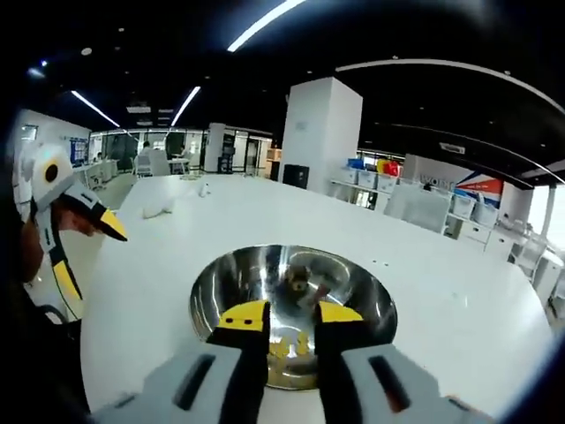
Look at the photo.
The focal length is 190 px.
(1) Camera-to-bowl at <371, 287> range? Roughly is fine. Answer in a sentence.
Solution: Its depth is about 0.19m.
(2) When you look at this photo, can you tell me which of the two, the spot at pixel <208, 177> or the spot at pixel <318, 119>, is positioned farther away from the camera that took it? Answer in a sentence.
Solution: My answer is the spot at pixel <318, 119>.
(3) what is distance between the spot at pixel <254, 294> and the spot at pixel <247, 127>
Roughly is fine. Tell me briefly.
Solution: 6.18m or so.
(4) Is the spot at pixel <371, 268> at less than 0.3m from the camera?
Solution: No
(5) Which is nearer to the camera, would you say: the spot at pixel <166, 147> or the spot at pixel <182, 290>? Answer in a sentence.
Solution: The spot at pixel <182, 290> sits closer.
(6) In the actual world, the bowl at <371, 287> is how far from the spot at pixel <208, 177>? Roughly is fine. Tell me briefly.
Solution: Around 1.51m, point to point.
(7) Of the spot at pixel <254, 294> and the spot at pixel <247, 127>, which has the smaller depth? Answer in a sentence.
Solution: That would be the spot at pixel <254, 294>.
